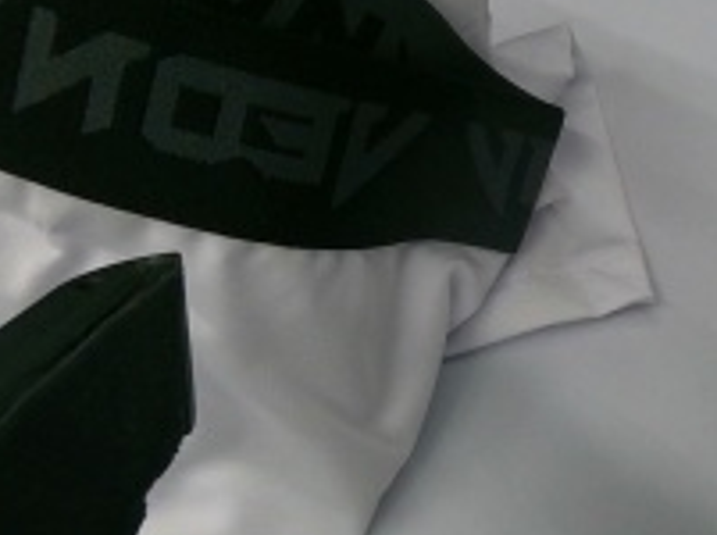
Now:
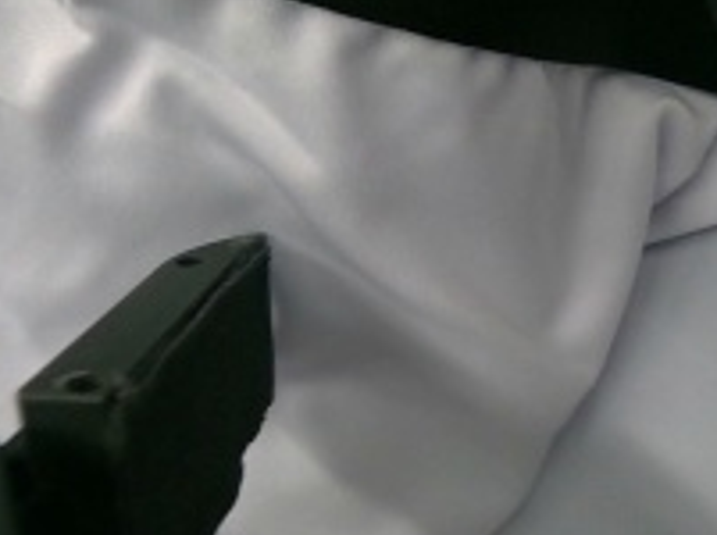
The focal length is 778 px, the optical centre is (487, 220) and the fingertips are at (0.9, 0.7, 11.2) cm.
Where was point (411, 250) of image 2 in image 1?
[274, 380]
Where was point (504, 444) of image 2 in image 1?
[343, 505]
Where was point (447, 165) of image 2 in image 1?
[298, 324]
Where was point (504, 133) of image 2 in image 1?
[337, 299]
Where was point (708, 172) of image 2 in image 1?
[490, 305]
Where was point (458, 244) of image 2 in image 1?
[306, 373]
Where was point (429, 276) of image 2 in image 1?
[287, 395]
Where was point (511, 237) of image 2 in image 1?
[344, 365]
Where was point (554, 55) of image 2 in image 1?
[373, 242]
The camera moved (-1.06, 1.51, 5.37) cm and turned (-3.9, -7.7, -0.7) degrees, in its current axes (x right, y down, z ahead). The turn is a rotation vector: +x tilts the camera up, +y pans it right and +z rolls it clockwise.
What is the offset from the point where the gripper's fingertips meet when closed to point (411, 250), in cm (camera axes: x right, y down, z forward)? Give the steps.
Match in image 1: (274, 380)
Lens distortion: small
Corrected for the turn = (274, 380) rotated by (3.9, 7.7, 0.7) degrees = (383, 320)
Parallax in y = 320 - 250 = 70 px
Pixels from centre = 320 - 220 = 100 px
Depth = (focal length × move down - pixels from centre × move ahead) / parallax = (778 × 1.51 - 100 × 5.37) / 70 = (1174.78 - 537) / 70 = 637.78 / 70 = 9.1 cm
Right of the camera = (x - centre x) × depth / focal length = (411 - 487) × 9.1 / 778 = -0.9 cm
Down from the camera = (y - centre y) × depth / focal length = (250 - 220) × 9.1 / 778 = 0.4 cm
From the fingertips = (right, down, depth) - fingertips = (-0.9, 0.4, 9.1) - (0.9, 0.7, 11.2) = (-1.8, -0.3, -2.1) cm
Would the fingertips close on that exact spot? yes
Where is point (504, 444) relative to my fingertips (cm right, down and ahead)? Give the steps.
Match in image 1: (343, 505)
Lens distortion: small
Corrected for the turn = (343, 505) rotated by (3.9, 7.7, 0.7) degrees = (448, 441)
Parallax in x = 448 - 504 = -56 px
Pixels from centre = 448 - 487 = -39 px
Depth = (focal length × move right - pixels from centre × move ahead) / parallax = (778 × (-1.06) - (-39) × 5.37) / (-56) = (-824.68 - (-209.43)) / (-56) = -615.25 / (-56) = 11.0 cm
Right of the camera = (x - centre x) × depth / focal length = (504 - 487) × 11.0 / 778 = 0.2 cm
Down from the camera = (y - centre y) × depth / focal length = (444 - 220) × 11.0 / 778 = 3.2 cm
From the fingertips = (right, down, depth) - fingertips = (0.2, 3.2, 11.0) - (0.9, 0.7, 11.2) = (-0.7, 2.5, -0.2) cm
Would the fingertips close on that exact spot? no
